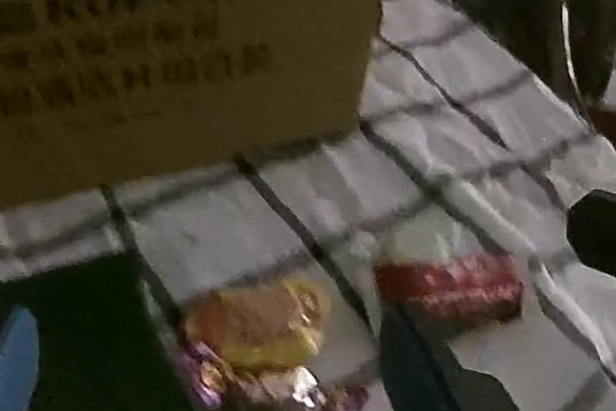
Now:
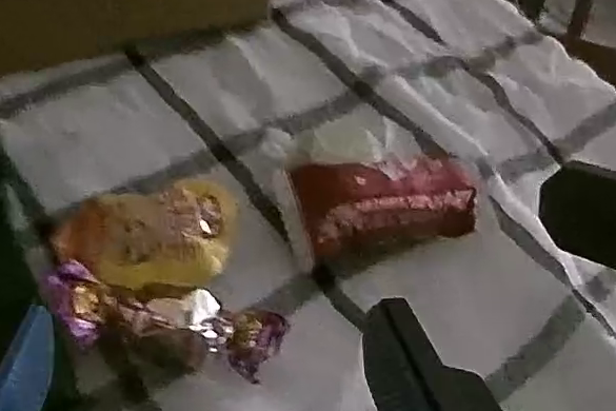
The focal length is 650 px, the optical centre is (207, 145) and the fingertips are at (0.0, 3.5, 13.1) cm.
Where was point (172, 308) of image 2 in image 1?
[278, 381]
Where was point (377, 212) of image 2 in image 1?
[441, 304]
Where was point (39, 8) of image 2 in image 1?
[165, 129]
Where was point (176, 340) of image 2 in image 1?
[281, 406]
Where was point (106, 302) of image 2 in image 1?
[227, 377]
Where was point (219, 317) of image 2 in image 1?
[315, 389]
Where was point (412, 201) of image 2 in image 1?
[470, 295]
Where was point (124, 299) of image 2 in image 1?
[241, 374]
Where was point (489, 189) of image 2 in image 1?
[536, 281]
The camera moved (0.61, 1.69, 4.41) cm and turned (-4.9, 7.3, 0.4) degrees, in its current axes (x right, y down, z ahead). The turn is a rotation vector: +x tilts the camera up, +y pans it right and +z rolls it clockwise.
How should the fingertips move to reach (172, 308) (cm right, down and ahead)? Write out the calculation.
In image 1: (278, 381)
Lens distortion: too large to triangulate
Estimated depth ≈ 14.6 cm
Right of the camera = (x - centre x) * depth / focal length = (172 - 207) * 14.6 / 650 = -0.8 cm
Down from the camera = (y - centre y) * depth / focal length = (308 - 145) * 14.6 / 650 = 3.7 cm
From the fingertips = (right, down, depth) - fingertips = (-0.8, 3.7, 14.6) - (0.0, 3.5, 13.1) = (-0.8, 0.2, 1.5) cm
Between the fingers? maybe
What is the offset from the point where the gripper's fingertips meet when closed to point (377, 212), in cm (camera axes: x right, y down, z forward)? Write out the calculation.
In image 1: (441, 304)
Lens distortion: too large to triangulate
Estimated depth ≈ 17.2 cm
Right of the camera = (x - centre x) * depth / focal length = (377 - 207) * 17.2 / 650 = 4.5 cm
Down from the camera = (y - centre y) * depth / focal length = (212 - 145) * 17.2 / 650 = 1.8 cm
From the fingertips = (right, down, depth) - fingertips = (4.5, 1.8, 17.2) - (0.0, 3.5, 13.1) = (4.5, -1.7, 4.1) cm
Between the fingers? no
